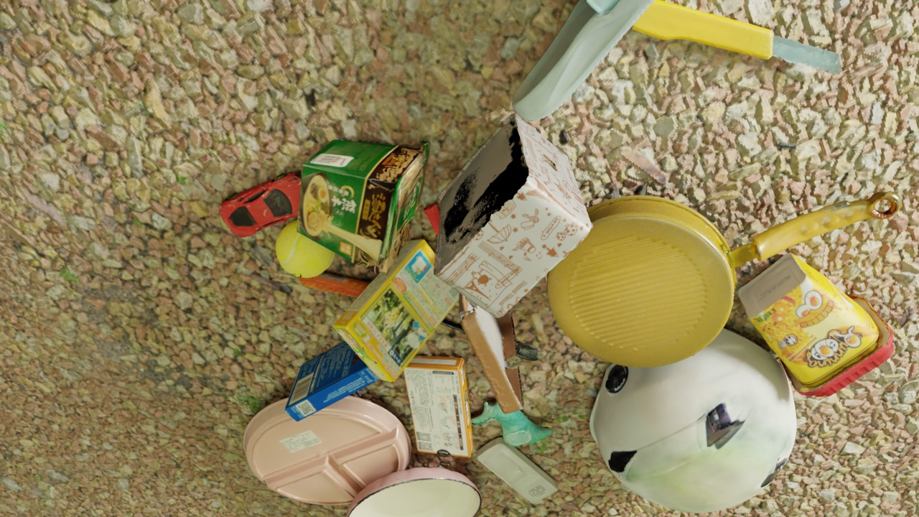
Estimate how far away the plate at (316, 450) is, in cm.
90.0
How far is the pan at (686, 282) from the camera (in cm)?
68.8
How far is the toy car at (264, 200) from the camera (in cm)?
72.4
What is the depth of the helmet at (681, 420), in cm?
80.1
